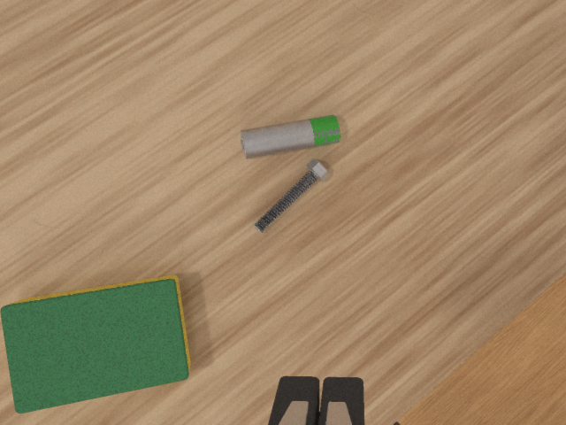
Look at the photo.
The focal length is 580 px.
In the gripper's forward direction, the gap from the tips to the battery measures 11.5 inches.
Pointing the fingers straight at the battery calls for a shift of 1.5 inches left and 1.6 inches up.
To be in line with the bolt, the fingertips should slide 1.5 inches left.
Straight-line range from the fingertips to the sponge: 11.0 inches.
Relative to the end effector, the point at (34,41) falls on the left.
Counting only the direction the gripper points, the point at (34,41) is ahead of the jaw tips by 11.3 inches.
